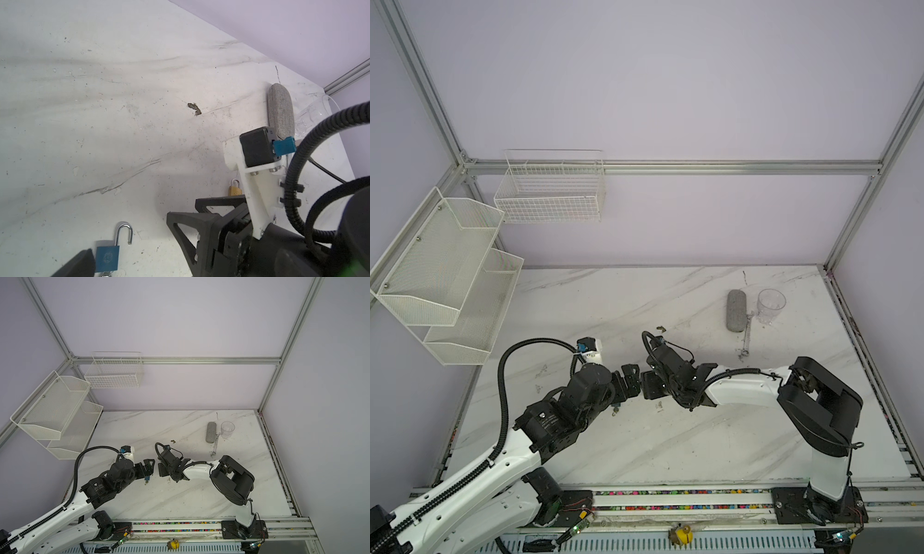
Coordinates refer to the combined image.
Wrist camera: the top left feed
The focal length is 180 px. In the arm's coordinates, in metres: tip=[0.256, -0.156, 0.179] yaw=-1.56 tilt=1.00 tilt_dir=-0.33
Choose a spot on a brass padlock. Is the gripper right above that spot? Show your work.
Brass padlock: at (235, 189)
Where the gripper would land: (122, 258)
Error right in the picture ≈ 0.176 m
Error up in the picture ≈ 0.098 m
Picture right, in the arm's axes = (cos(yaw), sin(yaw)) = (cos(-1.56), sin(-1.56)) = (0.011, -1.000)
Picture up, in the arm's axes = (-sin(yaw), cos(yaw)) = (1.000, 0.011)
Move = error right * picture right + error up * picture up = 0.176 * (0.011, -1.000) + 0.098 * (1.000, 0.011) = (0.100, -0.175) m
New position = tip + move = (0.256, -0.156) + (0.100, -0.175) = (0.356, -0.331) m
Length of the move = sqrt(0.100^2 + (-0.175)^2) = 0.202 m
Lined up (within 0.02 m)? 0.202 >= 0.02, so no
